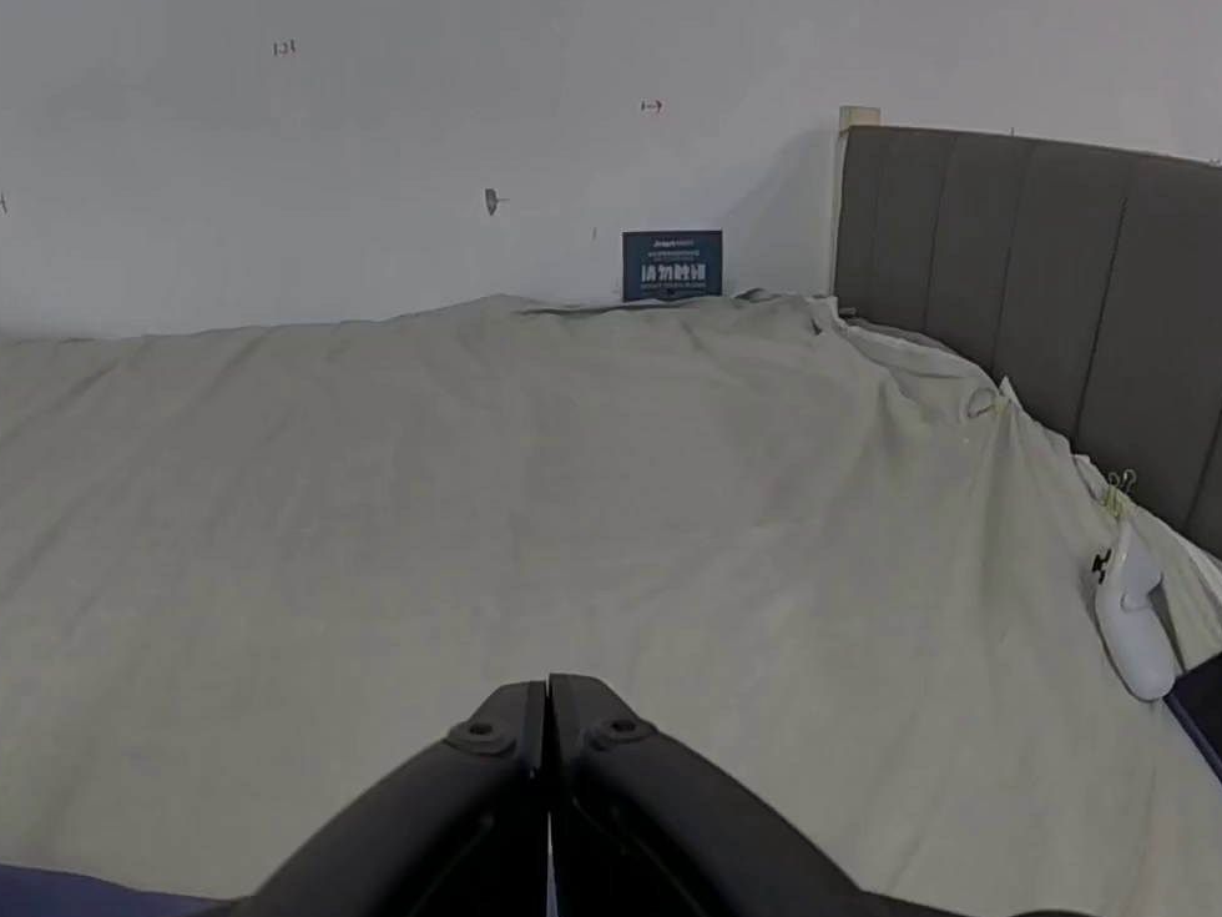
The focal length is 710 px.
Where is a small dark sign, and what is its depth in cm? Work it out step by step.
Position in the image: (663, 260)
Endpoints: (623, 266), (720, 264)
Size in the image = √((720 − 623)² + (266 − 264)²) = 97 px
Real size ≈ 17.4 cm
Distance = focal length × real size ÷ size in the image = 710 × 17.4 ÷ 97 = 127.4 cm
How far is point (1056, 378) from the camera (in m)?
0.572
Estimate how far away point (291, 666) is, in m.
0.390
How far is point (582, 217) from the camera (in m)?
1.175
